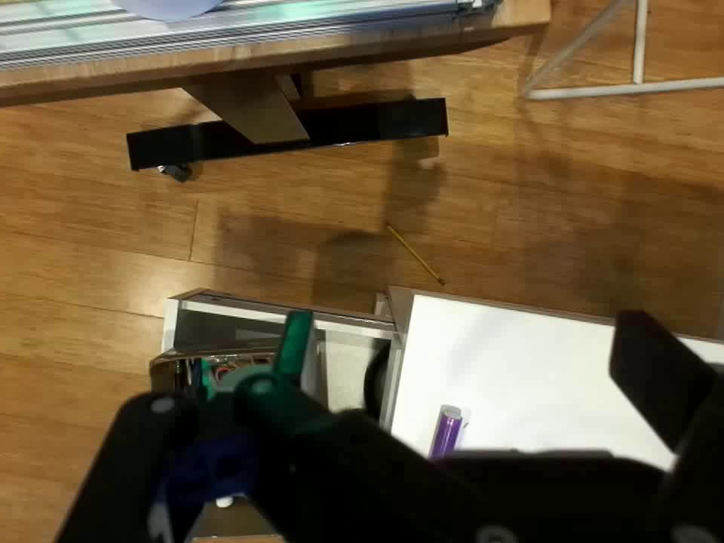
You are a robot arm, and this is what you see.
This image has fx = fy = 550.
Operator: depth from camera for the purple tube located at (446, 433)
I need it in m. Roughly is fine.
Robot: 0.47 meters
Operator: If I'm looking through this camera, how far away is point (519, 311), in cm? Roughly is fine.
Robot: 48 centimeters
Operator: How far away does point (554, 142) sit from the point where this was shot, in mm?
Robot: 1243 millimeters
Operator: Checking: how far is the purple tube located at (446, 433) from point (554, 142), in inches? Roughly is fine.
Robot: 38 inches
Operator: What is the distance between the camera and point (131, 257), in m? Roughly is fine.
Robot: 1.28 meters
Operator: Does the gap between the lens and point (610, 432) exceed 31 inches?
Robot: no
